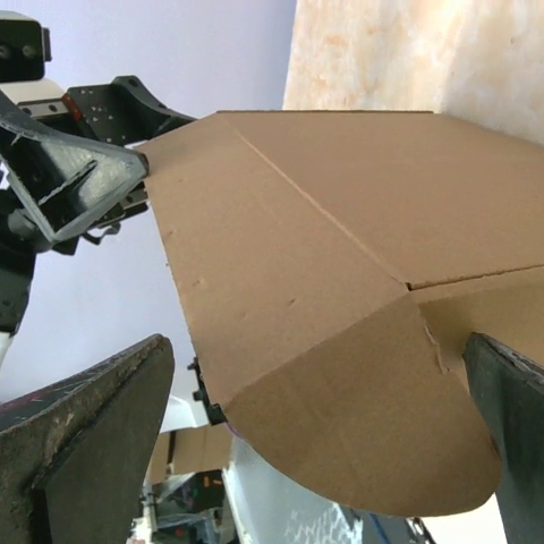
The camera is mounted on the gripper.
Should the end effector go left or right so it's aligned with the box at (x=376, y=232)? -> right
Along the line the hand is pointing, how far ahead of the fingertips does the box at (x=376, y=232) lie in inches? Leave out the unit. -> 1.5
